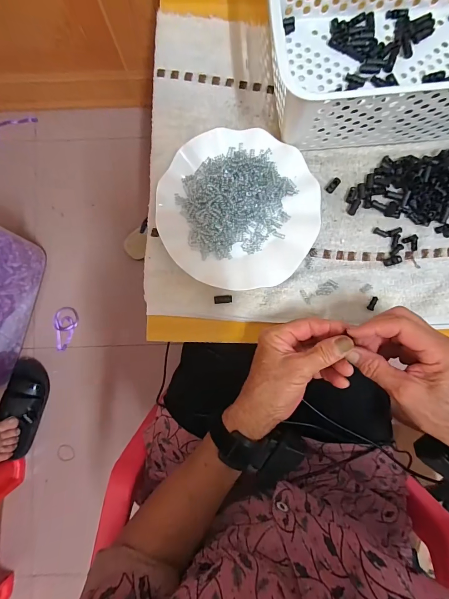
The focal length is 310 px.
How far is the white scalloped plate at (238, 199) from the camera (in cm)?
36.6
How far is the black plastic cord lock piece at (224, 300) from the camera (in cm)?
36.7
